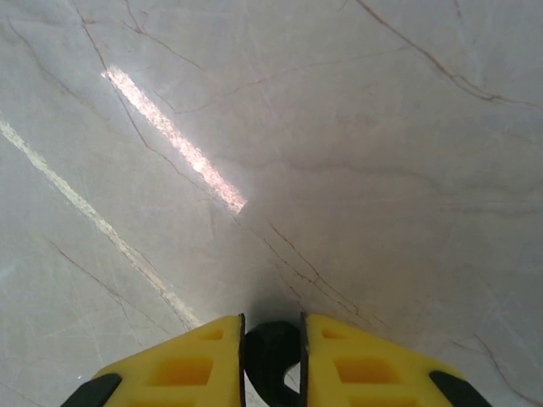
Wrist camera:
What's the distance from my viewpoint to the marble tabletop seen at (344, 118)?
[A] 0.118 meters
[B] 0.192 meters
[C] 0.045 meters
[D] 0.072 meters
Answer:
[D] 0.072 meters
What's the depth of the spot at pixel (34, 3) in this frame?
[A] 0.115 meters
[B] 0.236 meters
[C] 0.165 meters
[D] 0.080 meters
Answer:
[D] 0.080 meters
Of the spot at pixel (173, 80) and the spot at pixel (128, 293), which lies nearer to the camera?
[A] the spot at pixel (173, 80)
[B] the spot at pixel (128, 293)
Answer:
[A] the spot at pixel (173, 80)
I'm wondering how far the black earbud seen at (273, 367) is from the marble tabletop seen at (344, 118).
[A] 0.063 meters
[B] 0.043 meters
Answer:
[A] 0.063 meters
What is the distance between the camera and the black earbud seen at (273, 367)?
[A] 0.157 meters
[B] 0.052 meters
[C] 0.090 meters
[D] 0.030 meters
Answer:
[C] 0.090 meters
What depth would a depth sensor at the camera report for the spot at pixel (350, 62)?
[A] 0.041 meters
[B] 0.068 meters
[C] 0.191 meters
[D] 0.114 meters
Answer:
[B] 0.068 meters
